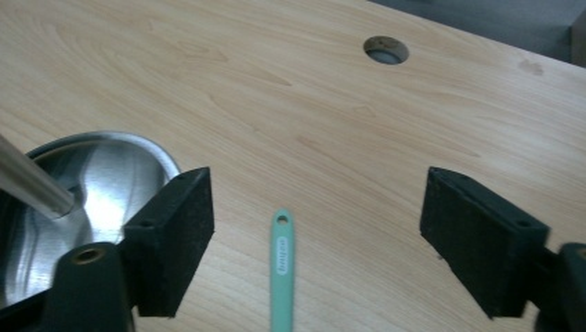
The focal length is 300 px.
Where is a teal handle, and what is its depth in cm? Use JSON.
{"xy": [281, 228], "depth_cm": 20.6}
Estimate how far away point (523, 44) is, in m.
1.378
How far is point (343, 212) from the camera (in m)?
0.216
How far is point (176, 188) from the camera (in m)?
0.083
